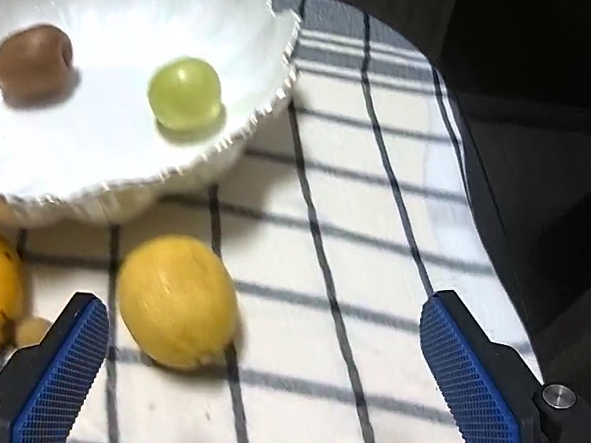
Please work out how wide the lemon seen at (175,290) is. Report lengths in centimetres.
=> 5.1cm.
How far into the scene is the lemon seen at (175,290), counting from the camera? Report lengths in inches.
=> 7.7in.
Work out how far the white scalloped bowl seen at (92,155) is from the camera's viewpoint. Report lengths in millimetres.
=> 303mm.
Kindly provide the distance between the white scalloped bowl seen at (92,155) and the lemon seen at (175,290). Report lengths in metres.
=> 0.144m.
